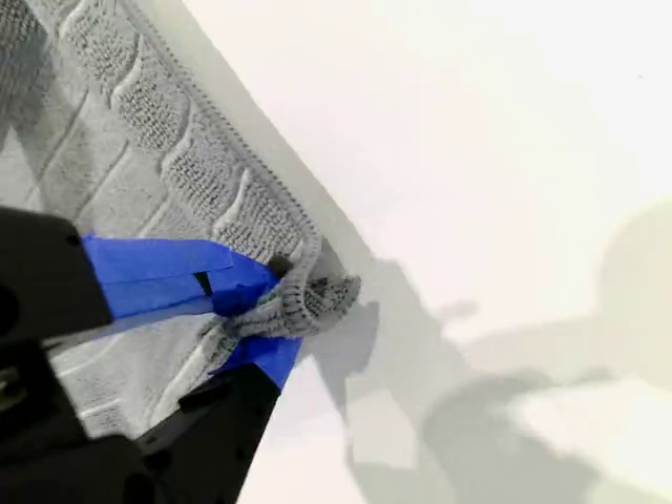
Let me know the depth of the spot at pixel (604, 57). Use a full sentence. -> The spot at pixel (604, 57) is at a depth of 0.113 meters.
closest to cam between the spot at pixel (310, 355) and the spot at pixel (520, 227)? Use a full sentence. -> Between the spot at pixel (310, 355) and the spot at pixel (520, 227), the lens is nearest to the spot at pixel (520, 227).
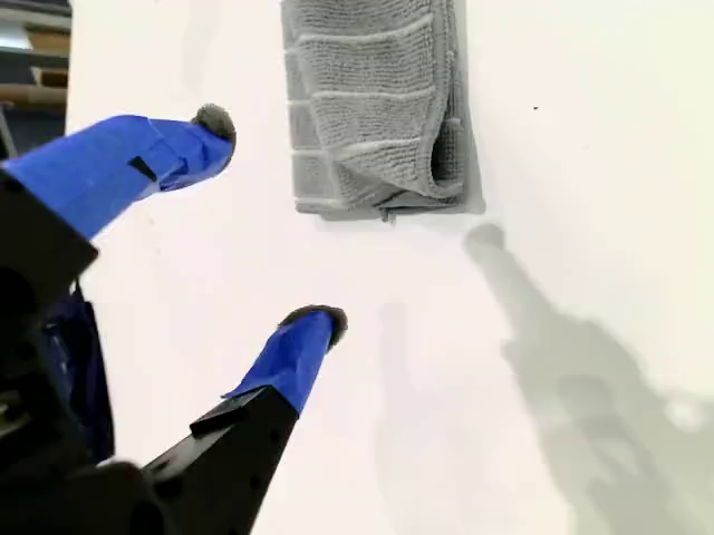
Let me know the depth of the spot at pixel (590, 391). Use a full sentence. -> The spot at pixel (590, 391) is at a depth of 0.191 meters.
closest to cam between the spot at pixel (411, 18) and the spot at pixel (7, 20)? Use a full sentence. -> Between the spot at pixel (411, 18) and the spot at pixel (7, 20), the lens is nearest to the spot at pixel (411, 18).
